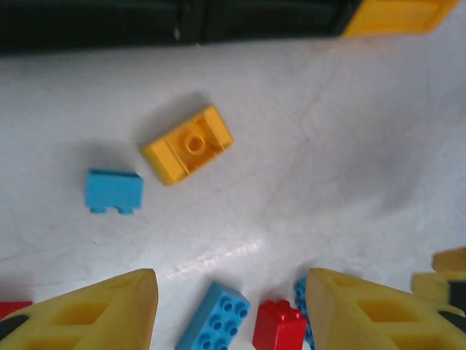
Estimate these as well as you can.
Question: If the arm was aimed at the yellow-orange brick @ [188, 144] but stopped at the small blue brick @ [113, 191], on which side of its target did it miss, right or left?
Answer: Left

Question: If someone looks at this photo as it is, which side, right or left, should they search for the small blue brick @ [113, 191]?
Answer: Left

